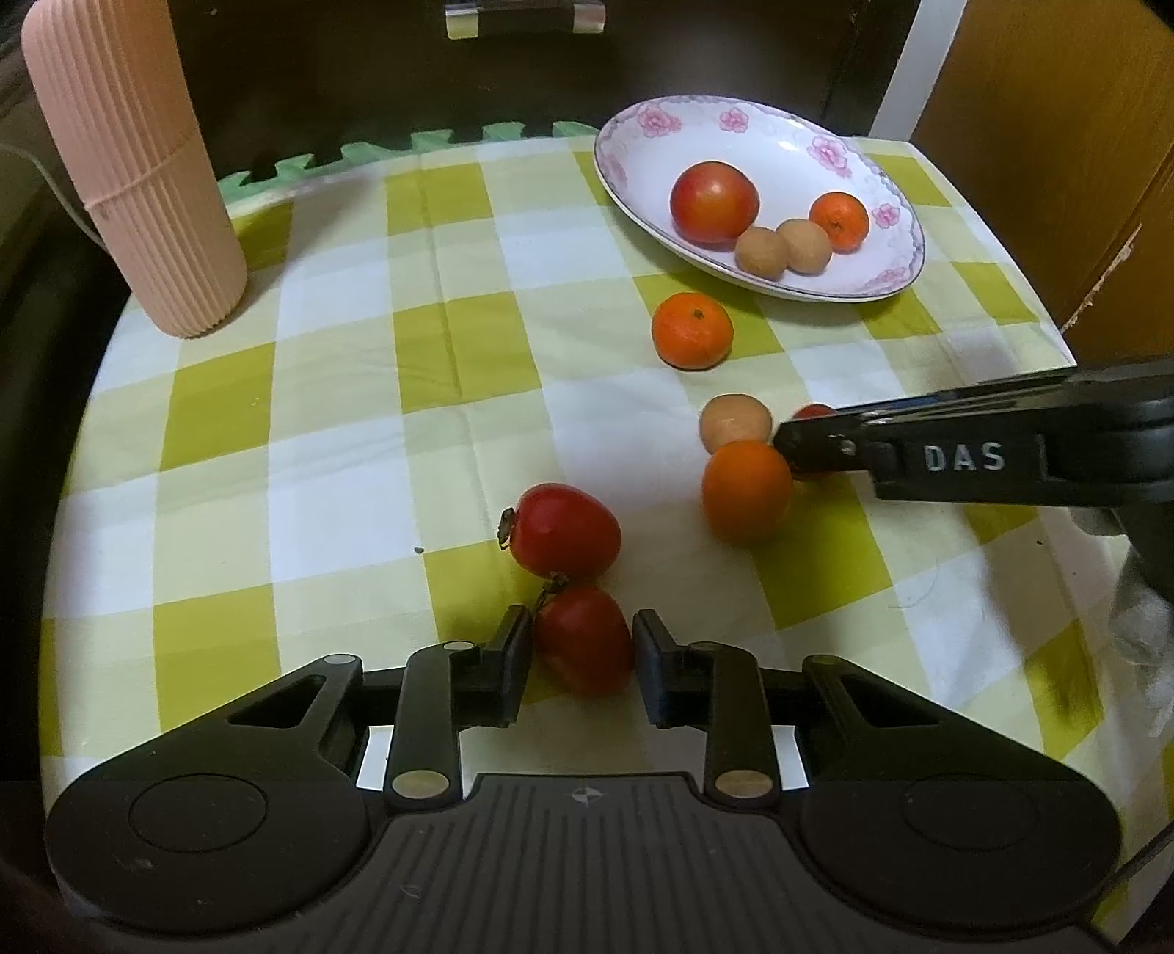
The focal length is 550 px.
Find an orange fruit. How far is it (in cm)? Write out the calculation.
Pixel: (690, 326)
Opposite edges: (651, 331), (733, 331)
Size in pixels = 733 - 651 = 82 px
Physical size: about 3.4 cm
Depth = focal length * physical size / size in pixels = 550 * 3.4 / 82 = 22.8 cm
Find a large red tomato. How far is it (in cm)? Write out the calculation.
Pixel: (580, 627)
Opposite edges: (554, 672), (622, 611)
Size in pixels = sqrt((622 - 554)^2 + (672 - 611)^2) = 91 px
Physical size: about 2.5 cm
Depth = focal length * physical size / size in pixels = 550 * 2.5 / 91 = 15.1 cm
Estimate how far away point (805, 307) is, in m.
0.249
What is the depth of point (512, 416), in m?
0.208
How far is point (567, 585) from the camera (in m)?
0.166
